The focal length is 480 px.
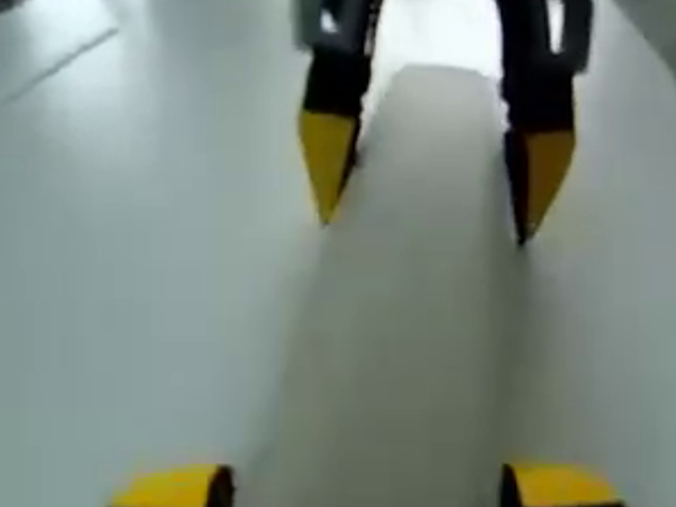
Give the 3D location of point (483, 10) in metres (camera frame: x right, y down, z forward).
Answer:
(0.147, -0.252, 0.428)

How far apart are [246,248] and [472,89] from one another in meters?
0.133

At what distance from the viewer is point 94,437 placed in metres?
0.131

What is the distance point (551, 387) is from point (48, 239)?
22.4 centimetres

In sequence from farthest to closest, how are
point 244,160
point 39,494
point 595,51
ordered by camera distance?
point 595,51 → point 244,160 → point 39,494

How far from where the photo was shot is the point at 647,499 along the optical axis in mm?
105

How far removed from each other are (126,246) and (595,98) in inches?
11.81

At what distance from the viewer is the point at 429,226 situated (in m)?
0.145

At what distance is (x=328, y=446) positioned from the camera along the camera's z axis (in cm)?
9.4

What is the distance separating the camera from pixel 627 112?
267mm

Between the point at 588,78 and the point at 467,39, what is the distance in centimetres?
10.6

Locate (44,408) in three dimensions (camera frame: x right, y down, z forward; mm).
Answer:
(-104, 54, 138)

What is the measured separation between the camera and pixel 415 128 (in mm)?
188

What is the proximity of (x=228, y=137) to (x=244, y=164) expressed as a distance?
0.104ft

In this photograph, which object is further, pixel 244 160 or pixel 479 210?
pixel 244 160

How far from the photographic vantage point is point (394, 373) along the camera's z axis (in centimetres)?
10.6

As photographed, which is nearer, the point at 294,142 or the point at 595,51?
the point at 294,142

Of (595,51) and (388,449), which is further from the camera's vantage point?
(595,51)

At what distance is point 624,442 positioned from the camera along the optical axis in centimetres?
11.9

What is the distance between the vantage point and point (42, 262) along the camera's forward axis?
0.189 metres

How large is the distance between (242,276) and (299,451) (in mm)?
94

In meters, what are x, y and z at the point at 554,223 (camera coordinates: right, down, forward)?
(0.093, -0.013, 0.190)

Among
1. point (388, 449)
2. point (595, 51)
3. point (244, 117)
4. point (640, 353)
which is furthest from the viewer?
point (595, 51)
